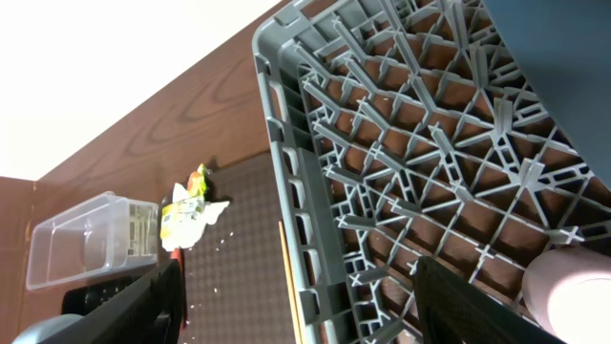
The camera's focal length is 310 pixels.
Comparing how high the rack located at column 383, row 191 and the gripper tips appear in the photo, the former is higher.
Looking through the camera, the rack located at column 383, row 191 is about 35 centimeters away.
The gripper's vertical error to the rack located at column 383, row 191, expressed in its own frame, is 10 centimeters down.
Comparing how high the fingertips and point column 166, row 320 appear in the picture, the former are higher.
